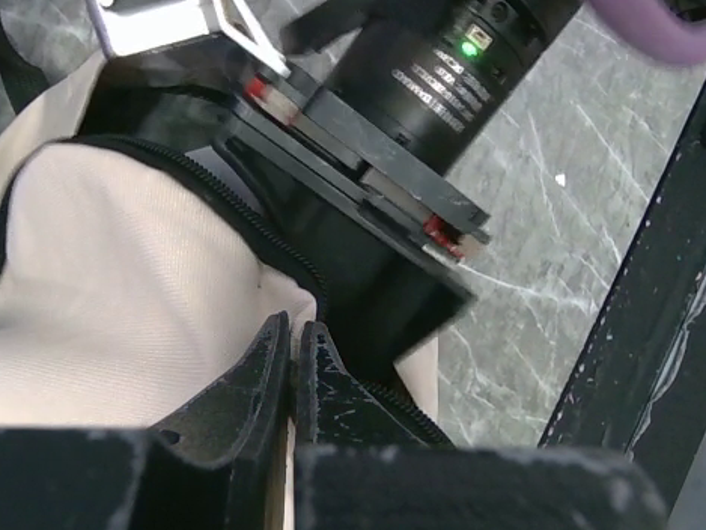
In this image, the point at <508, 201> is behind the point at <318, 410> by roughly 13.5 inches.
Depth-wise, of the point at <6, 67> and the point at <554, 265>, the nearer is the point at <6, 67>.
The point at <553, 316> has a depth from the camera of 17.2 inches.
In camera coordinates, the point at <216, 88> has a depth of 7.8 inches.
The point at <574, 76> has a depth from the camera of 17.5 inches.
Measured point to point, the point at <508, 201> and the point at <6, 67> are 13.6 inches apart.
